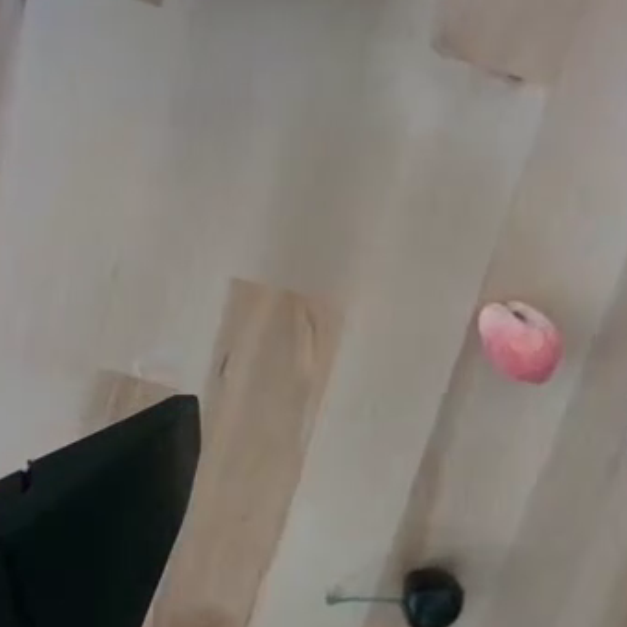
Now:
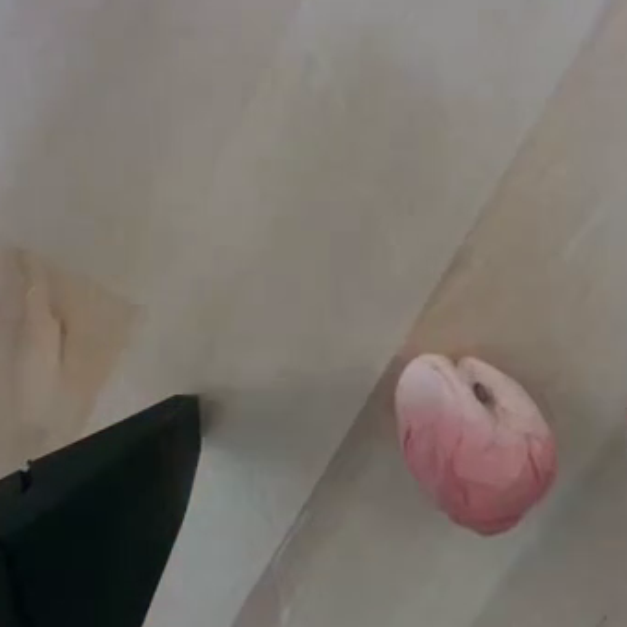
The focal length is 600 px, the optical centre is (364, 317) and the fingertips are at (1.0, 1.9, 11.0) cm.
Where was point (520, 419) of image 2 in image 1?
[539, 322]
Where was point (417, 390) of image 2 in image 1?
[488, 321]
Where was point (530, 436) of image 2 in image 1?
[545, 329]
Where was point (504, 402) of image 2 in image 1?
[529, 317]
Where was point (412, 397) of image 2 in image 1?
[486, 325]
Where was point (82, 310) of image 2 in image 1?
[321, 317]
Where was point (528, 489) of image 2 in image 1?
[550, 353]
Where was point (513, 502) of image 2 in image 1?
[544, 360]
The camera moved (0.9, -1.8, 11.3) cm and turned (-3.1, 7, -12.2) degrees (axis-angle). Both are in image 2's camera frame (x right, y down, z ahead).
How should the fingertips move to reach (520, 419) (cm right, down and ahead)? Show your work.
Match in image 1: (539, 322)
Lens distortion: small
Without the rotation = (539, 322) rotated by (3.1, -7, 12.2) degrees = (461, 318)
Parallax in y = 318 - 419 = -101 px
Pixels from centre = 318 - 317 = 1 px
Depth = (focal length · move down - pixels from centre · move ahead) / parallax = (600 · (-1.8) - 1 · 11.3) / (-101) = (-1080 - 11.3) / (-101) = -1091.3 / (-101) = 10.8 cm
Right of the camera = (x - centre x) · depth / focal length = (520 - 364) · 10.8 / 600 = 2.8 cm
Down from the camera = (y - centre y) · depth / focal length = (419 - 317) · 10.8 / 600 = 1.8 cm
Offset = (right, down, depth) - fingertips = (2.8, 1.8, 10.8) - (1.0, 1.9, 11.0) = (1.8, -0.1, -0.2) cm
If I closed now, would that point be between the fingertips? yes
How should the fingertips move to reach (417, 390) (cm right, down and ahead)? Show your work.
Match in image 1: (488, 321)
Lens distortion: small
Without the rotation = (488, 321) rotated by (3.1, -7, 12.2) degrees = (413, 307)
Parallax in y = 307 - 390 = -83 px
Pixels from centre = 307 - 317 = -10 px
Depth = (focal length · move down - pixels from centre · move ahead) / parallax = (600 · (-1.8) - (-10) · 11.3) / (-83) = (-1080 - (-113)) / (-83) = -967 / (-83) = 11.7 cm
Right of the camera = (x - centre x) · depth / focal length = (417 - 364) · 11.7 / 600 = 1.0 cm
Down from the camera = (y - centre y) · depth / focal length = (390 - 317) · 11.7 / 600 = 1.4 cm
Offset = (right, down, depth) - fingertips = (1.0, 1.4, 11.7) - (1.0, 1.9, 11.0) = (0.0, -0.5, 0.7) cm
If I closed now, would that point be between the fingertips? maybe
